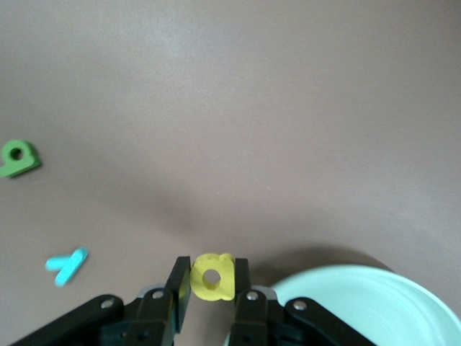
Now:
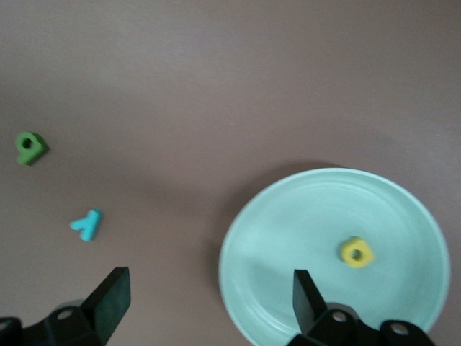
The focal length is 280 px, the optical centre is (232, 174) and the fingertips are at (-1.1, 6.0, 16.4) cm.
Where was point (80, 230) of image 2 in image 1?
[54, 272]
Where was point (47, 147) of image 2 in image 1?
[39, 162]
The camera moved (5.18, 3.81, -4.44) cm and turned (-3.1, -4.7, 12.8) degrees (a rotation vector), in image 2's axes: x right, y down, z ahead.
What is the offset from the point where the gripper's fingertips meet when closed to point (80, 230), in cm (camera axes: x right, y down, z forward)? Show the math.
Same point in image 1: (54, 272)
Lens distortion: small
Corrected for the turn = (54, 272) rotated by (3.1, 4.7, -12.8) degrees = (110, 284)
Parallax in y = 284 − 230 = 54 px
Pixels from centre = 284 − 174 = 110 px
Depth = (focal length × move down − pixels from centre × move ahead) ÷ parallax = (280 × 3.81 − 110 × (-4.44)) ÷ 54 = (1066.8 − (-488.4)) ÷ 54 = 1555.2 ÷ 54 = 28.8 cm
Right of the camera ≈ -15.7 cm
Down from the camera ≈ 5.9 cm
From the fingertips = (right, down, depth) − fingertips = (-15.7, 5.9, 28.8) − (-1.1, 6.0, 16.4) = (-14.6, -0.1, 12.4) cm
Between the fingers? no
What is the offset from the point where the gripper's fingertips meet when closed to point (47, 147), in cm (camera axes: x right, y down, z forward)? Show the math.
Same point in image 1: (39, 162)
Lens distortion: small
Corrected for the turn = (39, 162) rotated by (3.1, 4.7, -12.8) degrees = (71, 186)
Parallax in y = 186 − 147 = 39 px
Pixels from centre = 186 − 174 = 12 px
Depth = (focal length × move down − pixels from centre × move ahead) ÷ parallax = (280 × 3.81 − 12 × (-4.44)) ÷ 39 = (1066.8 − (-53.28)) ÷ 39 = 1120.08 ÷ 39 = 28.7 cm
Right of the camera ≈ -19.2 cm
Down from the camera ≈ -2.8 cm
From the fingertips = (right, down, depth) − fingertips = (-19.2, -2.8, 28.7) − (-1.1, 6.0, 16.4) = (-18.1, -8.8, 12.3) cm
Between the fingers? no
